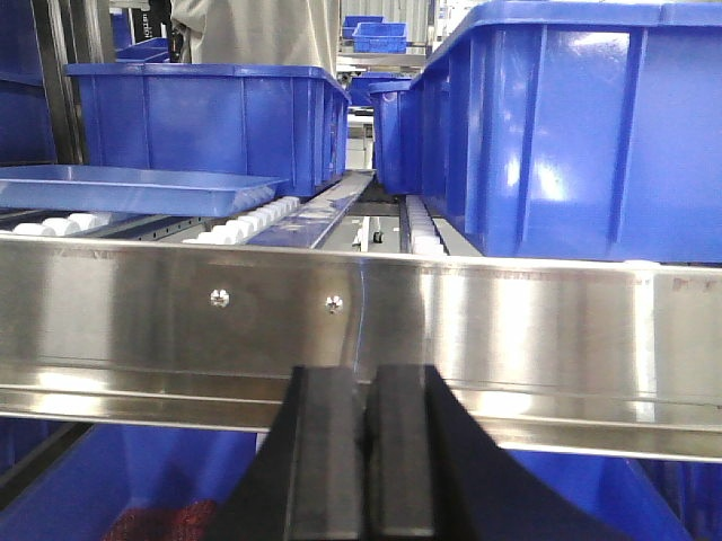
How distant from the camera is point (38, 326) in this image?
0.295m

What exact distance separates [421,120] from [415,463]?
0.747 metres

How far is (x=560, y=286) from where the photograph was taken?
27.7 cm

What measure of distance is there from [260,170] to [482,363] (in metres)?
0.530

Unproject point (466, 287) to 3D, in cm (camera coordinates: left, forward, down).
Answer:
(-5.3, 27.7, 1.8)

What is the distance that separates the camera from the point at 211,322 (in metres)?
0.287

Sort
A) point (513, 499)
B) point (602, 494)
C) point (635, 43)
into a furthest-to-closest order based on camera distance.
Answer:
point (602, 494)
point (635, 43)
point (513, 499)

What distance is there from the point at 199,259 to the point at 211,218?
219mm

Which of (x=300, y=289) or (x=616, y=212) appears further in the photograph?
(x=616, y=212)

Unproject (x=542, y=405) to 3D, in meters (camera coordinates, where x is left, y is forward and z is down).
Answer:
(-0.092, 0.285, 0.077)

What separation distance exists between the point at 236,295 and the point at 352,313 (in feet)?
0.195

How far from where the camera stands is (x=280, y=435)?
0.092m

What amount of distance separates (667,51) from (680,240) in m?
0.115

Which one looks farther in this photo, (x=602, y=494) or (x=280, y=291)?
(x=602, y=494)

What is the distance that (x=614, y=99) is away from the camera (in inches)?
13.49

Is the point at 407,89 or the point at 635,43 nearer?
the point at 635,43

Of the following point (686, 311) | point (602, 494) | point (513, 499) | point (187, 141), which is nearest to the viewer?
point (513, 499)

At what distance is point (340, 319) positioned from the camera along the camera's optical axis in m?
0.282

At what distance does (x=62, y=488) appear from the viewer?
759mm

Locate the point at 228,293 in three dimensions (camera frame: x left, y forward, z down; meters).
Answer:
(0.066, 0.284, 0.021)

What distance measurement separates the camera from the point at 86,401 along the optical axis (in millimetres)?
304

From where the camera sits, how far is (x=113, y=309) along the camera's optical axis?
290 millimetres

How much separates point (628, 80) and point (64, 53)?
725mm
